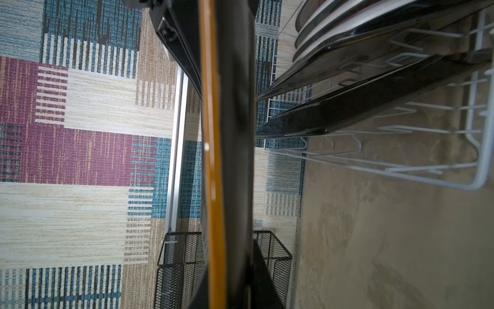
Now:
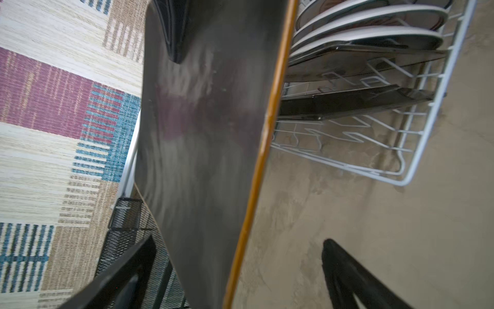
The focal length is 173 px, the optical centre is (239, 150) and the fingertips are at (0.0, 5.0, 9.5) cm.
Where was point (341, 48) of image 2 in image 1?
[334, 46]
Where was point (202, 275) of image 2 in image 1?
out of view
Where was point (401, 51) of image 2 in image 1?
[428, 17]
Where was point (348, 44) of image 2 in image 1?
[349, 35]
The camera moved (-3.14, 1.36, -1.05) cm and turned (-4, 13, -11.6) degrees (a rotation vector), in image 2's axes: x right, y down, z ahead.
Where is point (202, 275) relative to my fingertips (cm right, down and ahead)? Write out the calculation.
Match in image 1: out of view, so can't triangulate
Depth ≈ 9.6 cm
Right of the camera ≈ -2.0 cm
Down from the camera ≈ 6.5 cm
From the fingertips = (right, down, depth) - fingertips = (-2.0, 6.5, 9.6) - (0.0, 5.0, 9.5) = (-2.0, 1.5, 0.1) cm
If I closed now, would that point be between the fingertips? maybe
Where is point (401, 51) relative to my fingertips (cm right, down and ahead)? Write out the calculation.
Match in image 1: (428, 17)
Lens distortion: small, but non-square pixels can throw off triangulation
Depth ≈ 18.1 cm
Right of the camera ≈ 17.1 cm
Down from the camera ≈ -9.7 cm
From the fingertips = (right, down, depth) - fingertips = (17.1, -9.7, 18.1) - (0.0, 5.0, 9.5) = (17.1, -14.7, 8.6) cm
If I closed now, would that point be between the fingertips? no
